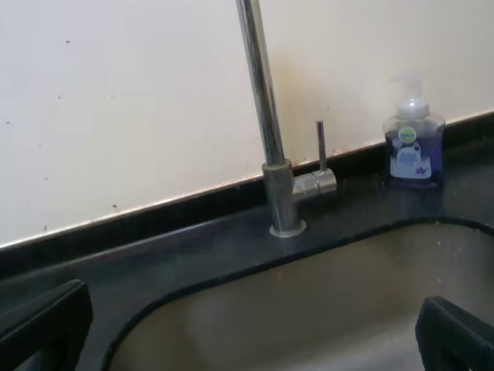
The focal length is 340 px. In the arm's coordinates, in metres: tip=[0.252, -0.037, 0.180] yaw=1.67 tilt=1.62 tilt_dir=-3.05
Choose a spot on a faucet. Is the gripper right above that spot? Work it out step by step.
Faucet: at (271, 155)
Spot straight below the gripper: below the picture
Offset right in the picture: about -0.003 m
Offset up in the picture: about 0.308 m
Picture right, in the arm's axes = (cos(yaw), sin(yaw)) = (cos(1.67), sin(1.67)) = (-0.099, 0.995)
Picture up, in the arm's axes = (-sin(yaw), cos(yaw)) = (-0.995, -0.099)
Move = offset right * picture right + offset up * picture up = -0.003 * (-0.099, 0.995) + 0.308 * (-0.995, -0.099) = (-0.306, -0.033) m
Goal = tip + move = (0.252, -0.037) + (-0.306, -0.033) = (-0.054, -0.070) m
Length of the move = sqrt((-0.306)^2 + (-0.033)^2) = 0.308 m
Lined up (within 0.02 m)? 0.308 >= 0.02, so no
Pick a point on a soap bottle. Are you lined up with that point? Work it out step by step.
Soap bottle: at (409, 145)
Spot straight below the gripper: below the picture
Offset right in the picture: about 0.181 m
Offset up in the picture: about 0.374 m
Picture right, in the arm's axes = (cos(yaw), sin(yaw)) = (cos(1.67), sin(1.67)) = (-0.099, 0.995)
Picture up, in the arm's axes = (-sin(yaw), cos(yaw)) = (-0.995, -0.099)
Move = offset right * picture right + offset up * picture up = 0.181 * (-0.099, 0.995) + 0.374 * (-0.995, -0.099) = (-0.390, 0.143) m
Goal = tip + move = (0.252, -0.037) + (-0.390, 0.143) = (-0.138, 0.106) m
Length of the move = sqrt((-0.390)^2 + 0.143^2) = 0.415 m
Lined up (within 0.02 m)? 0.415 >= 0.02, so no
